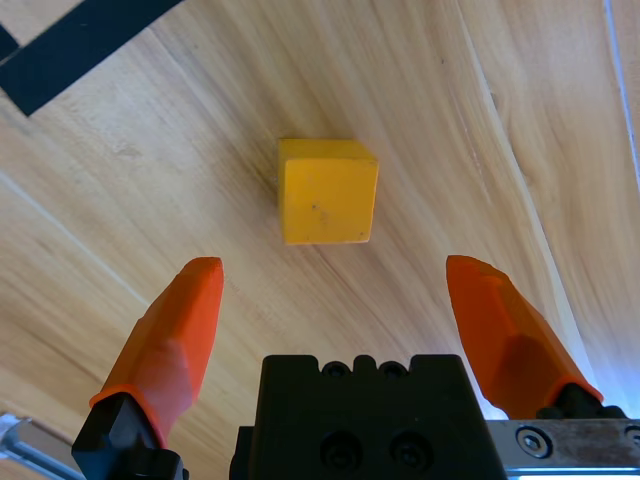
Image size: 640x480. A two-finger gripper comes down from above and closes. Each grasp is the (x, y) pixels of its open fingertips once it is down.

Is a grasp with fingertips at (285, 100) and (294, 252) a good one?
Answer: Yes

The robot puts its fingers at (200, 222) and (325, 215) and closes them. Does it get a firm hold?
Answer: No

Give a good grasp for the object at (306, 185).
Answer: [[254, 183], [379, 181]]

